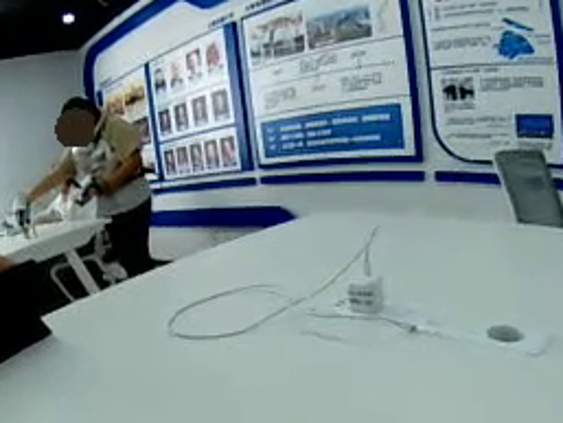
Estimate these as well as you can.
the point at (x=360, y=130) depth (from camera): 8.4 feet
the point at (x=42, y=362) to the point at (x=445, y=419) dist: 1.6 feet
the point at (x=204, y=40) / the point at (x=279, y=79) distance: 2.6 feet
